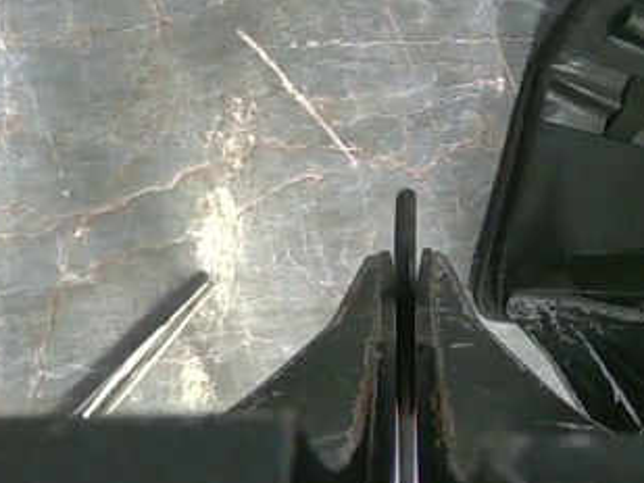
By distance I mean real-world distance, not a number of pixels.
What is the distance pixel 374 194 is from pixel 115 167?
0.10 metres

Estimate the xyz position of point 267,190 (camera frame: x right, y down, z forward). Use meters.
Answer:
(-0.020, -0.019, 0.307)

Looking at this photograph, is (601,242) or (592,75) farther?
(601,242)

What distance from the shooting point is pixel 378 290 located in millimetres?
120

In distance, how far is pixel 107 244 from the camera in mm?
291

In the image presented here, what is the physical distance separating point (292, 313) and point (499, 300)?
93 mm

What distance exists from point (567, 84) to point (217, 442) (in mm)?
336

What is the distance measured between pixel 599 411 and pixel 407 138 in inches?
5.07

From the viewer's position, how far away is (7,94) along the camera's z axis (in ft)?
0.87

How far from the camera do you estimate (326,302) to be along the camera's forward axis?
1.088 feet

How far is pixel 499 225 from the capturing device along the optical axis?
34.8cm

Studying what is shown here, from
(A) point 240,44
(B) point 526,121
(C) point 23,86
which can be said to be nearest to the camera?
(C) point 23,86

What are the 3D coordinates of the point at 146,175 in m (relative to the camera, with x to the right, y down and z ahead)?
(-0.060, -0.023, 0.289)

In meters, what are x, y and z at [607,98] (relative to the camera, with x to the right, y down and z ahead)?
(0.128, -0.064, 0.352)

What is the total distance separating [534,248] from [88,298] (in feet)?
0.61

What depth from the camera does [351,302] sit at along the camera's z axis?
0.384ft

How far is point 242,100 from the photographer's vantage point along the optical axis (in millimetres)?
293

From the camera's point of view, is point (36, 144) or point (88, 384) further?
point (88, 384)

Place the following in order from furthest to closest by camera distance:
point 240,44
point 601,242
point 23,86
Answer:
point 601,242
point 240,44
point 23,86

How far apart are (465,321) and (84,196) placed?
7.98 inches

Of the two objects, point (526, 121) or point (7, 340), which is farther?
point (526, 121)

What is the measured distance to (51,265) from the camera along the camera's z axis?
28.6cm

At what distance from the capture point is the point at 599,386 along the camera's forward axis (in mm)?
310
